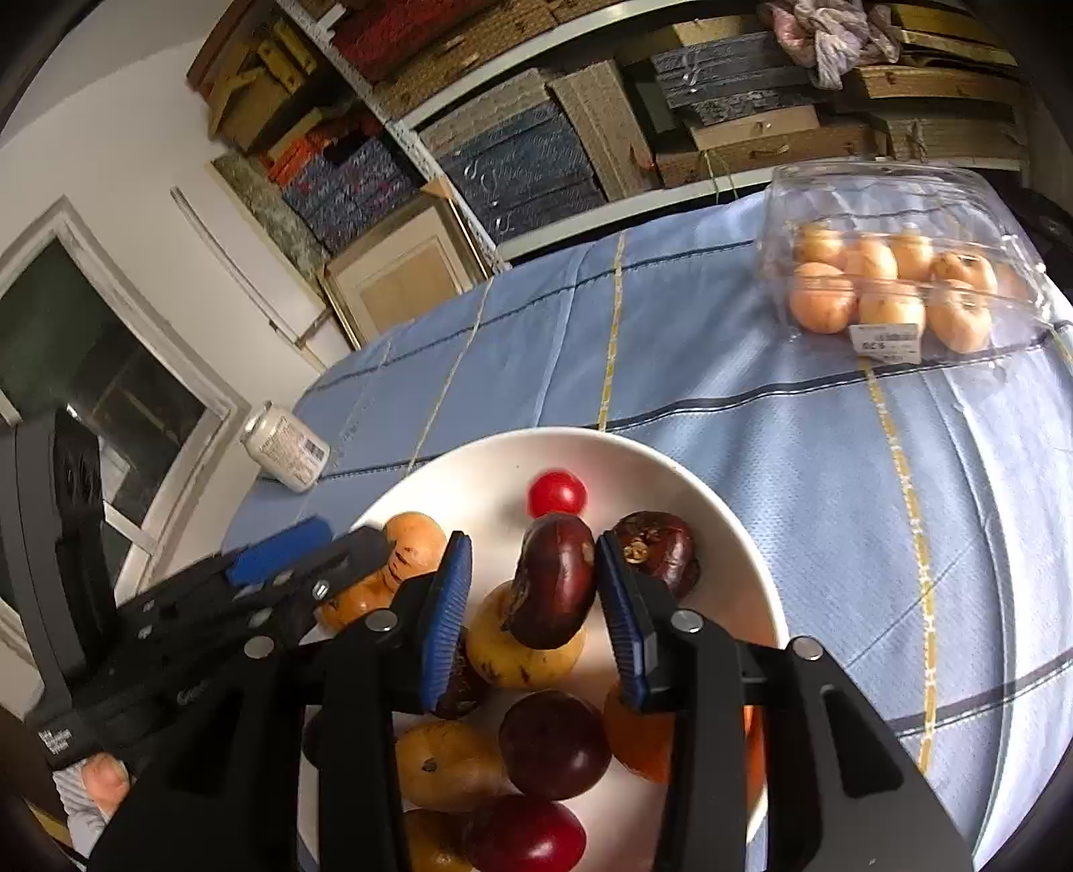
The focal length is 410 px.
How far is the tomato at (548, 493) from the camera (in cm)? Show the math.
Real size ≈ 2.7 cm
Edge pixels: (526, 495), (587, 490)
Apparent size = √((587 − 526)² + (495 − 490)²) = 61 px
Distance from the camera = focal length × real size ÷ apparent size = 410 × 2.7 ÷ 61 = 18.1 cm
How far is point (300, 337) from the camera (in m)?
1.32
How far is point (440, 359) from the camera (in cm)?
40.0
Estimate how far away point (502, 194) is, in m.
1.05
